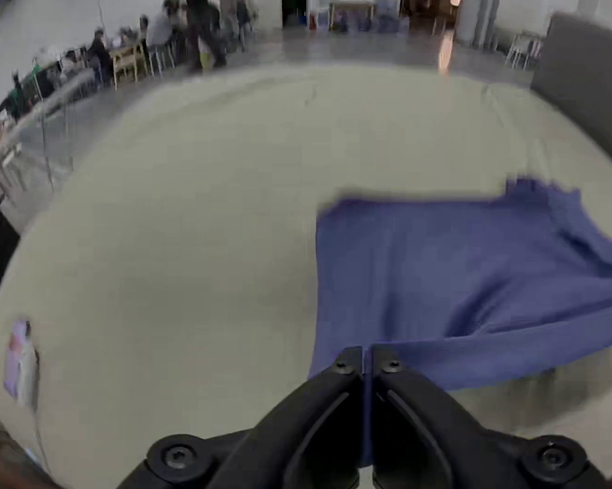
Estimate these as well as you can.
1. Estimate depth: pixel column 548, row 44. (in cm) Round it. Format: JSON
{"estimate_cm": 61}
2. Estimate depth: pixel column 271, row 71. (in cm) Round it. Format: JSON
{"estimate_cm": 95}
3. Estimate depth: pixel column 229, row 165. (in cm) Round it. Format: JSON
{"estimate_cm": 53}
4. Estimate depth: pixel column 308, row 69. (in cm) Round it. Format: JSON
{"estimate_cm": 94}
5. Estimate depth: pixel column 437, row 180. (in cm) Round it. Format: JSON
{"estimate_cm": 45}
